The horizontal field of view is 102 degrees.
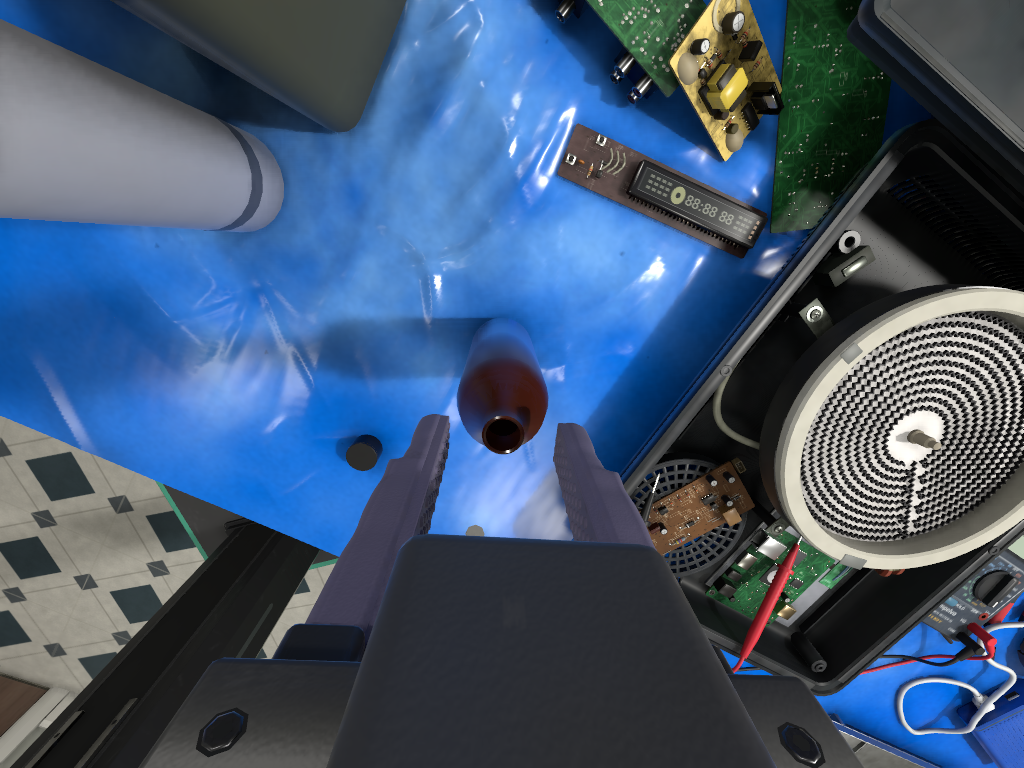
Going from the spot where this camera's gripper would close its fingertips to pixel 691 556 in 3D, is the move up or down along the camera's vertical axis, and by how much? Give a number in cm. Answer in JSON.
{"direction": "down", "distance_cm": 13.1}

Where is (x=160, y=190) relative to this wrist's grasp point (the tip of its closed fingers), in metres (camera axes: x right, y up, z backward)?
(-0.154, 0.108, -0.018)

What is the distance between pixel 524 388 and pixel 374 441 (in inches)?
7.72

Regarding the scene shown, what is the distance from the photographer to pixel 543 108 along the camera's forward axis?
27.1cm

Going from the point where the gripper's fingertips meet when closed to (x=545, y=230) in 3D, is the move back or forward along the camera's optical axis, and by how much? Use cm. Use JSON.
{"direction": "forward", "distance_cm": 12.9}

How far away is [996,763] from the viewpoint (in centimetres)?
47.9

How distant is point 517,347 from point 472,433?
57 mm

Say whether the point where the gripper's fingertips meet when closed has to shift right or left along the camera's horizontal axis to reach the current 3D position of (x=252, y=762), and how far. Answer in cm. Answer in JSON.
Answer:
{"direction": "left", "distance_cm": 2.4}

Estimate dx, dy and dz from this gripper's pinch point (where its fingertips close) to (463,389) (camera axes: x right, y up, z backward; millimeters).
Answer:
(-19, 19, -28)

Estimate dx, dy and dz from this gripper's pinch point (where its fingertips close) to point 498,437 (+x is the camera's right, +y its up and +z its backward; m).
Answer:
(-0.002, -0.002, -0.017)

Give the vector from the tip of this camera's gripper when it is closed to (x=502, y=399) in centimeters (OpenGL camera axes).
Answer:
(0.0, 1.5, -1.4)

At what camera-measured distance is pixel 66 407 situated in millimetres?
328

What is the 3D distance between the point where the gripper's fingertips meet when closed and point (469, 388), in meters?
0.034

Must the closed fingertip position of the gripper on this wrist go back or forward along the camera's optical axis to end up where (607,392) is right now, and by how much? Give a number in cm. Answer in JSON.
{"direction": "forward", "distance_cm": 16.9}

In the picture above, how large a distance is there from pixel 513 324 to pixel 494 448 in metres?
0.139

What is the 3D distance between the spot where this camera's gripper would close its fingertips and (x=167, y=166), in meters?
0.191

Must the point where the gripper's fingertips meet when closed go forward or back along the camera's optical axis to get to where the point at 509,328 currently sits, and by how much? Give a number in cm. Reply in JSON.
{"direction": "forward", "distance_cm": 10.6}

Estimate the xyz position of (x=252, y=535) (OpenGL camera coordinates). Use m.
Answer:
(-0.523, -0.305, -0.831)

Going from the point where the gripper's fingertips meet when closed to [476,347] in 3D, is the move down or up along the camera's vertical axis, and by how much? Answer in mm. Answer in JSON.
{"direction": "up", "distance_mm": 43}

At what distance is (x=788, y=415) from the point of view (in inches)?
10.72
